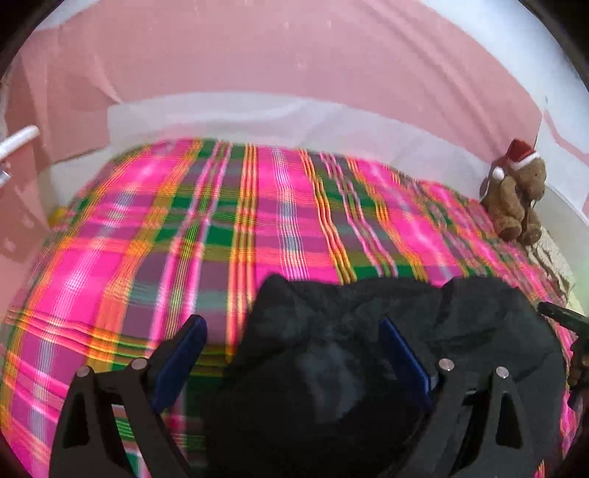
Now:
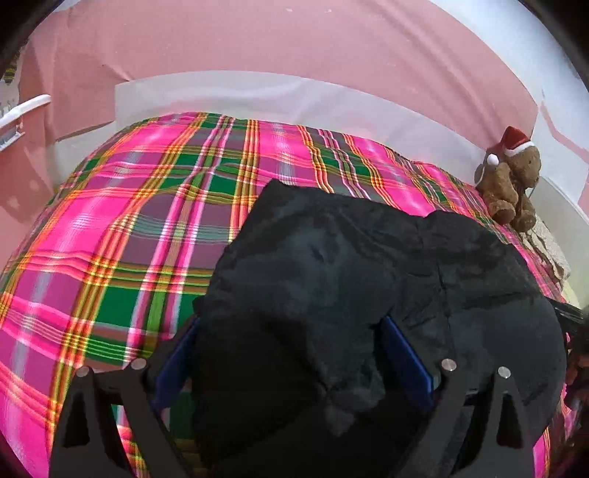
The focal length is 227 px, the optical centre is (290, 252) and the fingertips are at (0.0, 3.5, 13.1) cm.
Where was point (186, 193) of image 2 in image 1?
[181, 250]
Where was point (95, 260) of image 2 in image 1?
[94, 333]
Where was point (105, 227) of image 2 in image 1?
[100, 293]
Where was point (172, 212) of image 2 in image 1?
[168, 275]
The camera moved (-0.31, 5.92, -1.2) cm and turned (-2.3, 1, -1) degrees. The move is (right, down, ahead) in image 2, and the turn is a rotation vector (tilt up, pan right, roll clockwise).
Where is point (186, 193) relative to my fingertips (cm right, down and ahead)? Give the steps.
In image 1: (181, 250)
Lens distortion: too large to triangulate
Estimated depth ≈ 25.8 cm
Right of the camera ≈ -13.2 cm
Down from the camera ≈ -7.5 cm
Offset = (right, down, depth) - fingertips = (-13.2, -7.5, 25.8) - (0.0, 3.5, 13.1) = (-13.2, -11.0, 12.7) cm
Would the fingertips close on that exact spot? no
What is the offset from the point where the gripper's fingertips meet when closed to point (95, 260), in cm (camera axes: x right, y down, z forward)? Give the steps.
In image 1: (94, 333)
Lens distortion: too large to triangulate
Estimated depth ≈ 15.7 cm
Right of the camera ≈ -18.7 cm
Down from the camera ≈ 0.8 cm
Offset = (right, down, depth) - fingertips = (-18.7, 0.8, 15.7) - (0.0, 3.5, 13.1) = (-18.7, -2.7, 2.6) cm
Would the fingertips close on that exact spot? no
